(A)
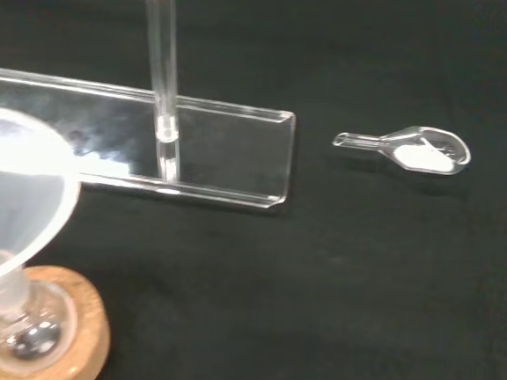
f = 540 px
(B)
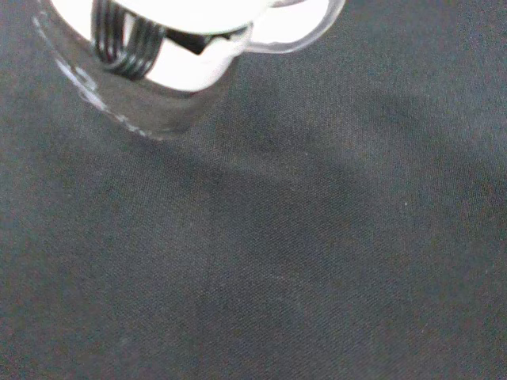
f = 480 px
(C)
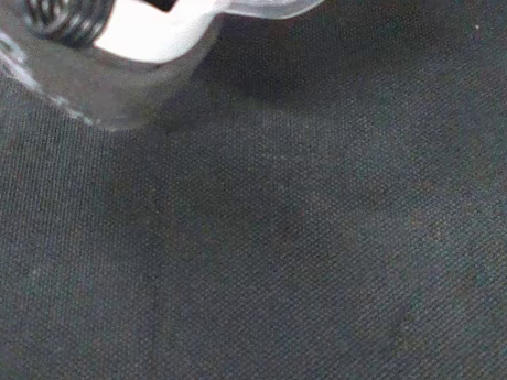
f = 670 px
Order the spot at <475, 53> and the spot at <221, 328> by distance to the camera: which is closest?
The spot at <221, 328>, it seems.
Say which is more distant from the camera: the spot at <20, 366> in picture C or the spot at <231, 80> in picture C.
The spot at <231, 80> in picture C.
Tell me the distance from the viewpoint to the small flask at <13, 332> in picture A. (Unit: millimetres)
It's 286 mm away.
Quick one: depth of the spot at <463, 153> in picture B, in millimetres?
187 mm.
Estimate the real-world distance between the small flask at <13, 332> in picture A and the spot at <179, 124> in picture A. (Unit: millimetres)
approx 218 mm
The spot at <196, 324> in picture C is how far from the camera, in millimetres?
119 mm from the camera.
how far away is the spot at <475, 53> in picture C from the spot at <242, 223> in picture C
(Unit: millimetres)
Somewhere around 64 mm.
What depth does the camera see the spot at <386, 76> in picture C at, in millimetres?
144 mm, roughly.
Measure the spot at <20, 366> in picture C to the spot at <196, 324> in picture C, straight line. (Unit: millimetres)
Best guess: 31 mm.
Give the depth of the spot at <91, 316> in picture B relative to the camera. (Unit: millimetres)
Looks like 144 mm.
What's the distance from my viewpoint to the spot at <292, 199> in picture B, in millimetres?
About 169 mm from the camera.
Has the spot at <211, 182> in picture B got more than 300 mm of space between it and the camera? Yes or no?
no
